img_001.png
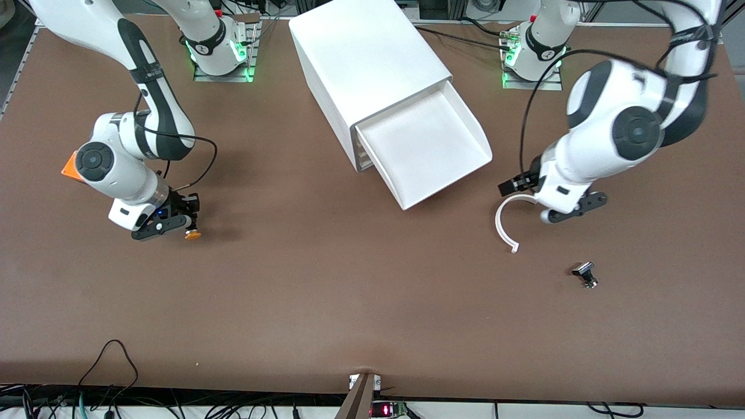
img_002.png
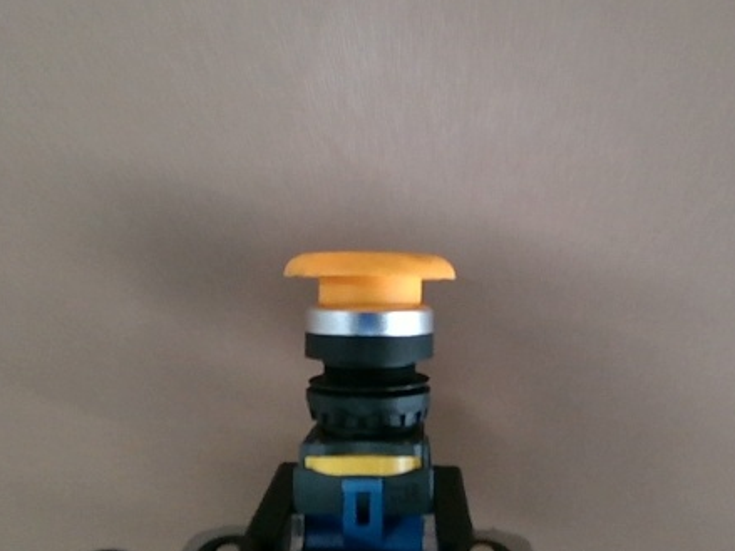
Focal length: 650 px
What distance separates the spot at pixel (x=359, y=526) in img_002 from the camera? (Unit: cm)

13.1 cm.

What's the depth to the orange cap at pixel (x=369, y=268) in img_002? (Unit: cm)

It's 13.6 cm away.

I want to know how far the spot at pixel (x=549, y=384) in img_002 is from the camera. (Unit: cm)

Looks like 21.6 cm.

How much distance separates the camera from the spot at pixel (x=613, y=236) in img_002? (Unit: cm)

Looks like 20.7 cm.

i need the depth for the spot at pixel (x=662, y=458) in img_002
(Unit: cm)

21.7 cm.

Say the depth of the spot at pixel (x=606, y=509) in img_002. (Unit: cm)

Close to 22.1 cm.

